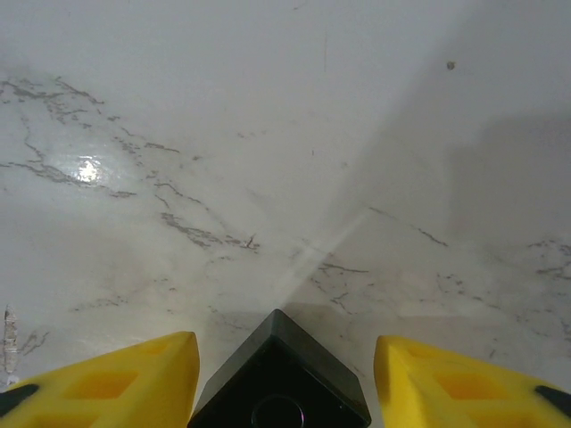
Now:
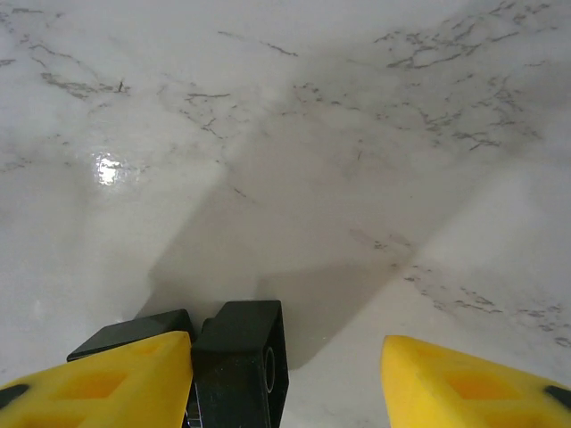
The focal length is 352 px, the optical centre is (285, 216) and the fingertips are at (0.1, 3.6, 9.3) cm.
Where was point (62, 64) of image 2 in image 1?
[188, 208]
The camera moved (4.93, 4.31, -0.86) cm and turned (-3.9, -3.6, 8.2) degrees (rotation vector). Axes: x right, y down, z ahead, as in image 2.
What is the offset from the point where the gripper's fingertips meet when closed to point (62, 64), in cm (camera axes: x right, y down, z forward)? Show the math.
Same point in image 1: (188, 208)
Lens distortion: small
With the camera's turn undone = (188, 208) rotated by (3.9, 3.6, -8.2) degrees = (209, 197)
Parallax in x = 209 − 62 = 147 px
Pixels from centre = 209 − 285 = -76 px
Depth = (focal length × move right − pixels from centre × move ahead) ÷ parallax = (352 × 4.93 − (-76) × (-0.86)) ÷ 147 = (1735.36 − 65.36) ÷ 147 = 1670 ÷ 147 = 11.4 cm
Right of the camera = (x − centre x) × depth ÷ focal length = (62 − 285) × 11.4 ÷ 352 = -7.2 cm
Down from the camera = (y − centre y) × depth ÷ focal length = (64 − 216) × 11.4 ÷ 352 = -4.9 cm
Offset = (right, down, depth) − fingertips = (-7.2, -4.9, 11.4) − (0.1, 3.6, 9.3) = (-7.3, -8.5, 2.1) cm
Between the fingers? no
